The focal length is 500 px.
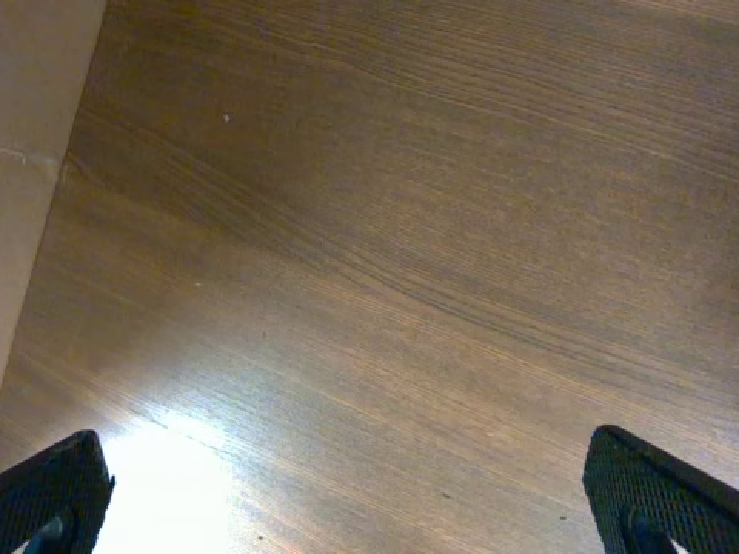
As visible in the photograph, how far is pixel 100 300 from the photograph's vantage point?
0.496 m

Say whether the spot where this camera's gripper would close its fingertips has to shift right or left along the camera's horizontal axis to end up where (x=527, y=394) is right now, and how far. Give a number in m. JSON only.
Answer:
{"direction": "right", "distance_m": 0.129}

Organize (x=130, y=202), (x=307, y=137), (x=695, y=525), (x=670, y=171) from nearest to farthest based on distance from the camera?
(x=695, y=525) → (x=670, y=171) → (x=307, y=137) → (x=130, y=202)

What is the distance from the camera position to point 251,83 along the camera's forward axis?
44.9 centimetres

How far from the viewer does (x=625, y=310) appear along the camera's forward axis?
0.382 meters

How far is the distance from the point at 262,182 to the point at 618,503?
40.8cm

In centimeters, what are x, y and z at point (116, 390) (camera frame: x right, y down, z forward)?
(-25.7, 11.5, 49.5)

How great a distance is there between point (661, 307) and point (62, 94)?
569 millimetres

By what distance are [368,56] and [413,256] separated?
0.571 feet

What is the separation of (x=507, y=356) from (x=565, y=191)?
136 millimetres

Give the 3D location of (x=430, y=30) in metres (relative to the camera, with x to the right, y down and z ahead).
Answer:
(0.049, -0.203, 0.411)

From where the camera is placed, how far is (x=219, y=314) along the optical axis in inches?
18.25

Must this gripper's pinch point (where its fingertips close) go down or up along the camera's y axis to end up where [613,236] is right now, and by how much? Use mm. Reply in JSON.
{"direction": "up", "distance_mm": 65}

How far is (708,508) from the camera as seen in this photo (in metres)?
0.067

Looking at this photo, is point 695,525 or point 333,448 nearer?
point 695,525

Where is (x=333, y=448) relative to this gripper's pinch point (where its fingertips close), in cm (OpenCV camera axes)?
(-2.8, 11.8, 34.5)

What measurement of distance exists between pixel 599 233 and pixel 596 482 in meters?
0.327

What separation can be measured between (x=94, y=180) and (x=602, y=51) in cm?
47.3

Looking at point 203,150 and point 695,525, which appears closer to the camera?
point 695,525

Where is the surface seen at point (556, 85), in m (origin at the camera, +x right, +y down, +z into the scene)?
(0.144, -0.148, 0.389)

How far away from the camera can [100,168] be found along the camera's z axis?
0.491 m

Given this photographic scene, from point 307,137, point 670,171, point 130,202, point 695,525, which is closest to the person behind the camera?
point 695,525

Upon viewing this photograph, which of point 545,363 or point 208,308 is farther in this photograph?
point 208,308

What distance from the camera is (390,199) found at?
0.423 m

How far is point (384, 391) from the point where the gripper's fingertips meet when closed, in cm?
33.9

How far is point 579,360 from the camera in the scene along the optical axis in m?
0.391

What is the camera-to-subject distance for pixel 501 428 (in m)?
0.406
